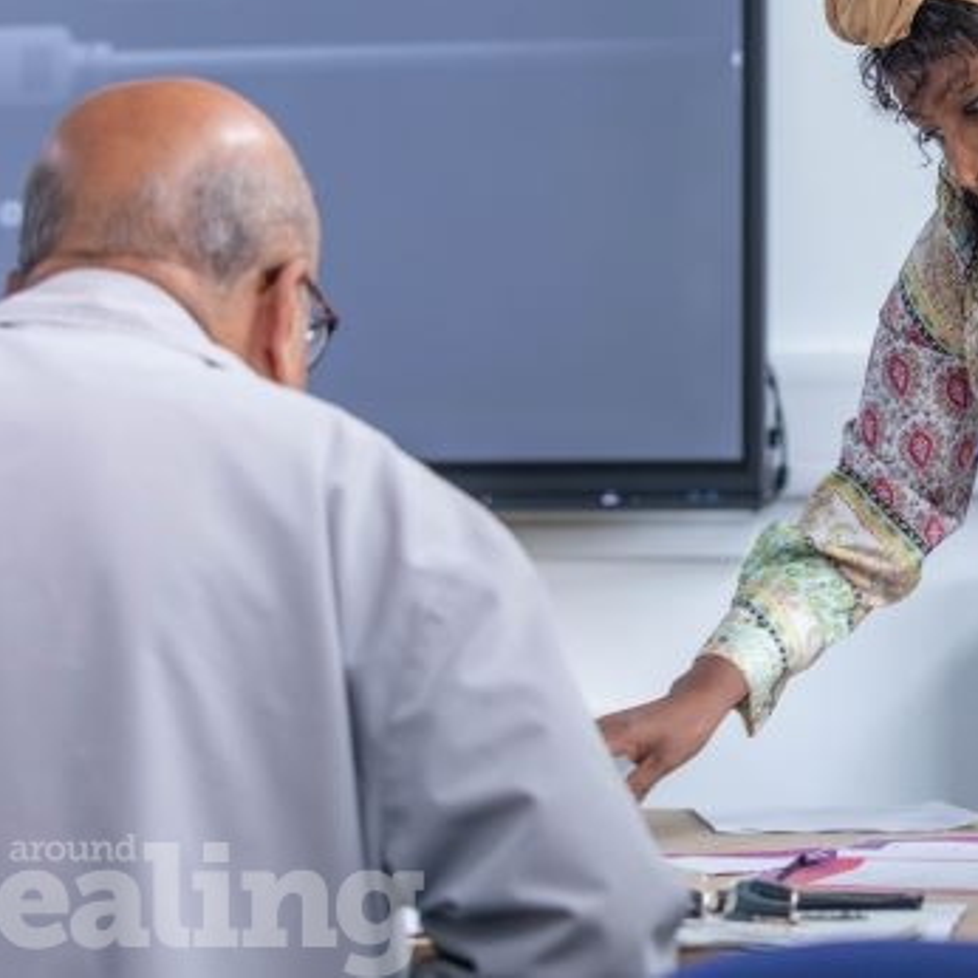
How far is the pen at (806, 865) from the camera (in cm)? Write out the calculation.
Edge pixels: (775, 878), (833, 849)
Actual size parallel to the image plane ≈ 5.0 cm
Size in pixels = √((833 - 775)² + (878 - 849)²) = 65 px
Focal length ≈ 4520 px
Distance from the camera = focal length × actual size / size in pixels = 4520 × 5.0 / 65 = 347.7 cm
